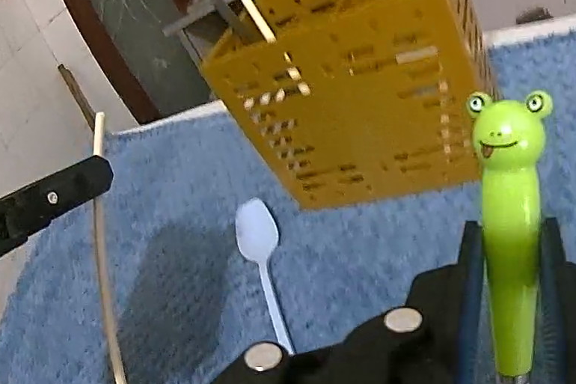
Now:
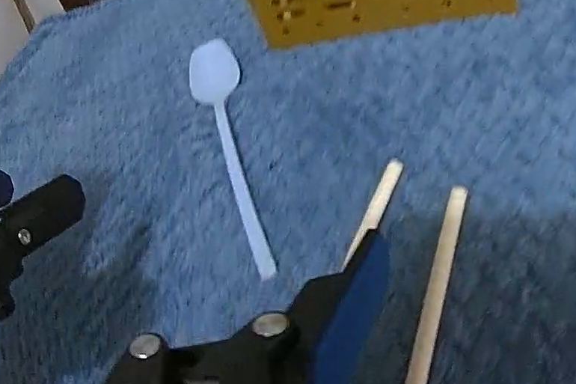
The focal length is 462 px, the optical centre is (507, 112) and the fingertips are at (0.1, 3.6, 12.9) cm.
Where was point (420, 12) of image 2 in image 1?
[424, 181]
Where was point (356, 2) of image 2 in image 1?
[366, 177]
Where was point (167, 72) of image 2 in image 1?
[217, 224]
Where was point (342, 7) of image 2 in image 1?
[355, 181]
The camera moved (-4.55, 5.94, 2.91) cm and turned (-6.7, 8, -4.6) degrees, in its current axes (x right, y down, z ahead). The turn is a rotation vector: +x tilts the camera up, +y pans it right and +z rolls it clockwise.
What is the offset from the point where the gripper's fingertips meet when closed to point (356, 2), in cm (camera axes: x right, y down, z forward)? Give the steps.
In image 1: (366, 177)
Lens distortion: too large to triangulate
Depth: about 23.5 cm
Right of the camera: about -8.1 cm
Down from the camera: about -5.9 cm
From the fingertips = (right, down, depth) - fingertips = (-8.1, -5.9, 23.5) - (0.1, 3.6, 12.9) = (-8.2, -9.5, 10.6) cm
Between the fingers? no
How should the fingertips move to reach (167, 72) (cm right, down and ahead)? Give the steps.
In image 1: (217, 224)
Lens distortion: too large to triangulate
Depth: about 25.0 cm
Right of the camera: about -23.1 cm
Down from the camera: about -2.7 cm
From the fingertips = (right, down, depth) - fingertips = (-23.1, -2.7, 25.0) - (0.1, 3.6, 12.9) = (-23.2, -6.3, 12.1) cm
Between the fingers? no
